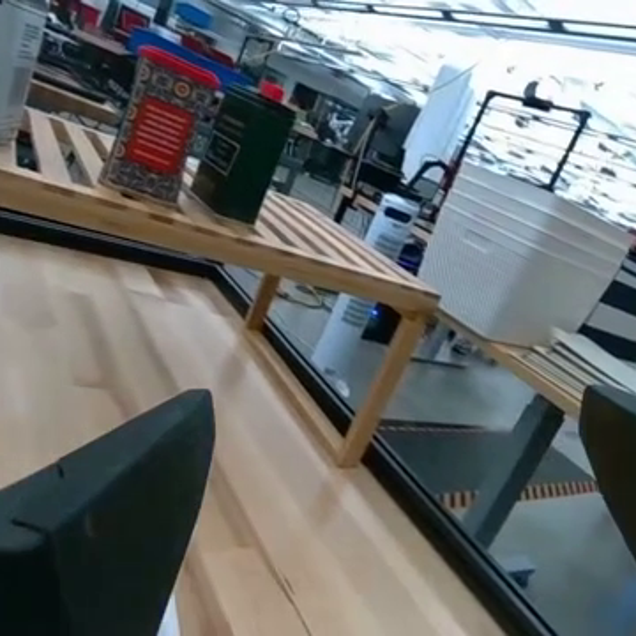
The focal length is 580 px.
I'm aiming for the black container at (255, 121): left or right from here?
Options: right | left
left
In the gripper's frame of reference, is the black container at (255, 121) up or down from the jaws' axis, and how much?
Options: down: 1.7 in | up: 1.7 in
up: 1.7 in
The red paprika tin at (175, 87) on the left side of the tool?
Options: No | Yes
Yes
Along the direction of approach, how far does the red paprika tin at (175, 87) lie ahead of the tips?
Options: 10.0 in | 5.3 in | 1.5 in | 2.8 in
10.0 in
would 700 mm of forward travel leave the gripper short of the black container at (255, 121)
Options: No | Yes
No
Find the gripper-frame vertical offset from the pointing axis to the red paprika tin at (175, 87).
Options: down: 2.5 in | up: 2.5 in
up: 2.5 in
